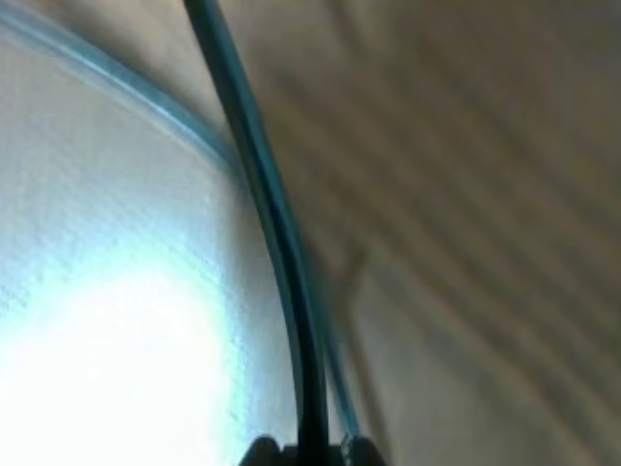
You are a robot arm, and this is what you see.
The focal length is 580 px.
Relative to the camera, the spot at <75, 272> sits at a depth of 14.2 cm.
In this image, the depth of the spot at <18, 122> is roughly 13.6 cm.
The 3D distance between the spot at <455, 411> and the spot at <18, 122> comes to 13.3 cm.
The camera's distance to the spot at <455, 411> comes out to 15.6 cm.
